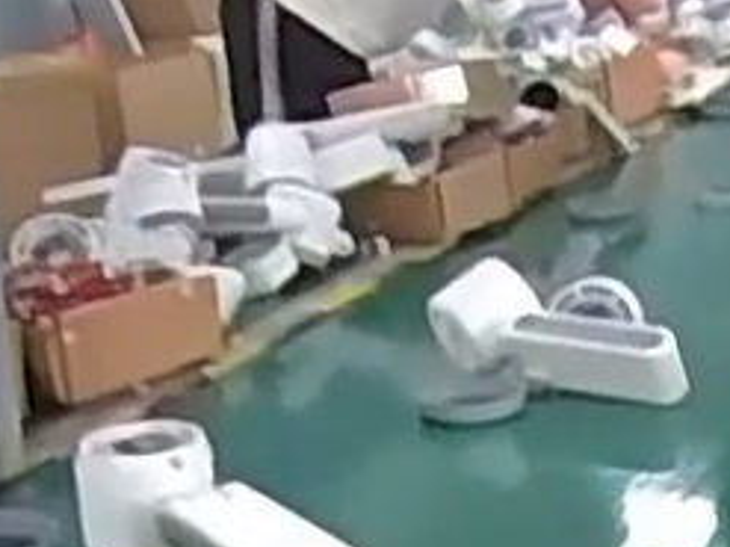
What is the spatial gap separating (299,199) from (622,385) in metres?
0.430

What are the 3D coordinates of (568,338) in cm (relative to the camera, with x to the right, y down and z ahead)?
(11.6, 3.7, 104.9)

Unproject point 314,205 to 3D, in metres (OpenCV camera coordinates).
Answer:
(-0.037, -0.051, 1.405)

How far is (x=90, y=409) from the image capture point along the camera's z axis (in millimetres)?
1080

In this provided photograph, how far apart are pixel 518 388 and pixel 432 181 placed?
50.2 cm

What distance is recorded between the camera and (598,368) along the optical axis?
3.418 feet

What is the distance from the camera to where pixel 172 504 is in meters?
0.812

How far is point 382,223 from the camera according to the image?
58.87 inches

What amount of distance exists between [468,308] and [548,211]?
0.549 meters

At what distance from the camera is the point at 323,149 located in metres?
1.510

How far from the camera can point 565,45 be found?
208.8 cm

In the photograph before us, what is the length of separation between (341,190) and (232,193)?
0.115 m

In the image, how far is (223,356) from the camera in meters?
1.174

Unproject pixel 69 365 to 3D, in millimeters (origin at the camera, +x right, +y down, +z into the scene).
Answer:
(-168, 53, 1084)

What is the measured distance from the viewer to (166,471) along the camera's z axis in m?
0.827

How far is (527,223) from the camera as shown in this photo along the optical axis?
1.614 metres
